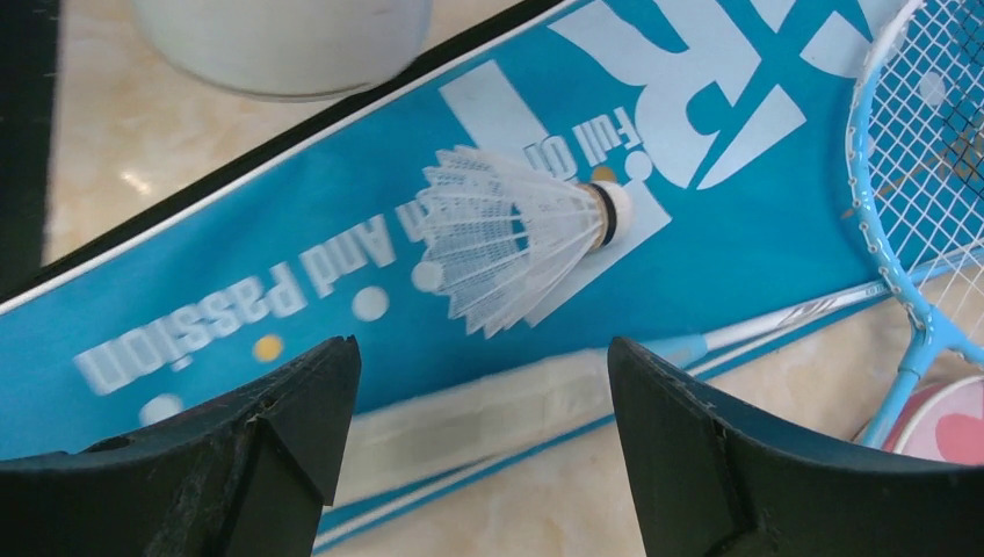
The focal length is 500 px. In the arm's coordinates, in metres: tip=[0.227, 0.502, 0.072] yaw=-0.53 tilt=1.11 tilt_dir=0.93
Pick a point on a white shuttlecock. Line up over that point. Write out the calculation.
White shuttlecock: pixel (514, 223)
Where the gripper would land: (458, 360)
Offset right in the picture ≈ 0.020 m
Offset up in the picture ≈ 0.052 m
Picture right, in the arm's axes = (cos(yaw), sin(yaw)) = (cos(-0.53), sin(-0.53)) = (0.863, -0.506)
Picture up, in the arm's axes = (-sin(yaw), cos(yaw)) = (0.506, 0.863)
Move = offset right · picture right + offset up · picture up = 0.020 · (0.863, -0.506) + 0.052 · (0.506, 0.863) = (0.044, 0.035) m
New position = tip + move = (0.227, 0.502) + (0.044, 0.035) = (0.271, 0.537) m
Length of the move = √(0.044² + 0.035²) = 0.056 m
Already lined up (within 0.02 m)? 0.056 ≥ 0.02, so no
